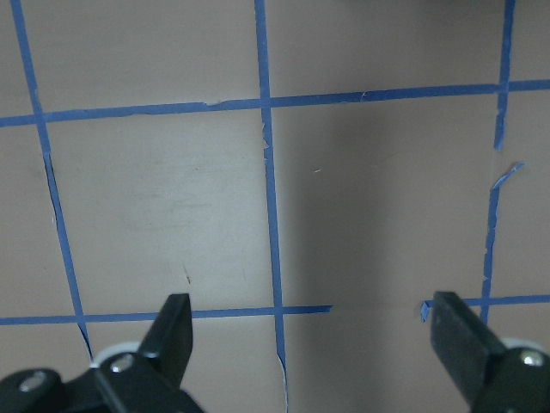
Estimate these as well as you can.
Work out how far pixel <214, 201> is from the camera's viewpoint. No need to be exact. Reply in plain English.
Estimated at 44 centimeters.

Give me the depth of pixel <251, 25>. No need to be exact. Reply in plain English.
Estimated at 39 centimeters.

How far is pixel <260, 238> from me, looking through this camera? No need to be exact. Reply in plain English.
Estimated at 45 centimeters.

